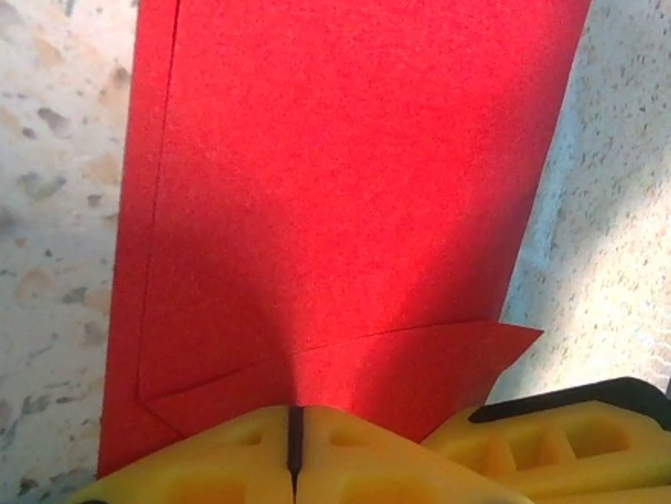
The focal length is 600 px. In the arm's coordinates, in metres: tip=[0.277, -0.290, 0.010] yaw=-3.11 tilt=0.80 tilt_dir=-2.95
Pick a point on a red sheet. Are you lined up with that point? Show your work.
Red sheet: at (360, 22)
Where the gripper would land if lowered straight down: (286, 430)
Offset right in the image ≈ 0.013 m
Offset up in the image ≈ 0.062 m
Image right, in the arm's axes = (cos(yaw), sin(yaw)) = (cos(-3.11), sin(-3.11)) = (-1.000, -0.032)
Image up, in the arm's axes = (-sin(yaw), cos(yaw)) = (0.032, -1.000)
Move = offset right · image right + offset up · image up = 0.013 · (-1.000, -0.032) + 0.062 · (0.032, -1.000) = (-0.011, -0.062) m
Target = tip + move = (0.277, -0.290) + (-0.011, -0.062) = (0.266, -0.352) m
Distance to move = √((-0.011)² + (-0.062)²) = 0.063 m
Lined up (within 0.02 m)? 0.063 ≥ 0.02, so no
